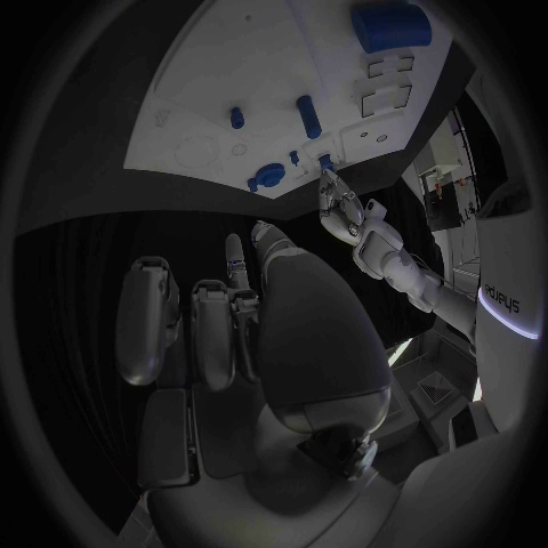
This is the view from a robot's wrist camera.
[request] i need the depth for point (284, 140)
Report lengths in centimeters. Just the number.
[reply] 21
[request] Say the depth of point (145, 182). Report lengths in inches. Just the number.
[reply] 7
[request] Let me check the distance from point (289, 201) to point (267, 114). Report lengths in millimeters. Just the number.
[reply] 408
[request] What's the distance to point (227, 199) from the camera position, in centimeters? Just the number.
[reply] 37
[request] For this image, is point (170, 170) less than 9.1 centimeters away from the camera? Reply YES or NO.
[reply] NO
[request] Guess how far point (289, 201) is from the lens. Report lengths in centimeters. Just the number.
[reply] 53
